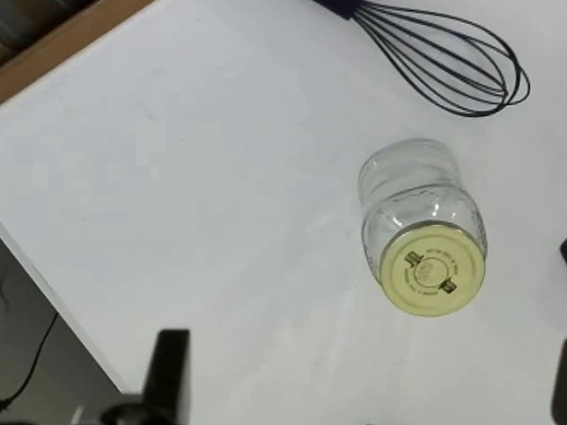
Straight-line distance, the whisk seen at 453,58 to the lid seen at 432,259: 20cm.
The true width of the lid seen at 432,259 is 7cm.
